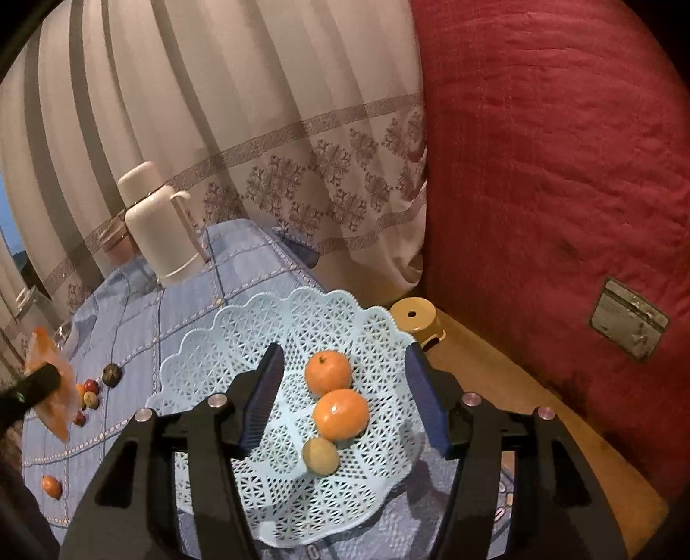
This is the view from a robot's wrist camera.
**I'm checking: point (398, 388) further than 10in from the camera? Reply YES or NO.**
NO

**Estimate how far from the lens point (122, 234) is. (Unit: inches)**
15.2in

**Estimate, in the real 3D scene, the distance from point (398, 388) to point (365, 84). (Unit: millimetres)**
850mm

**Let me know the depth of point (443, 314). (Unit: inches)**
44.8in

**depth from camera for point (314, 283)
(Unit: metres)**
0.354m

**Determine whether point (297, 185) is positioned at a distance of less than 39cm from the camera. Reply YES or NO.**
NO

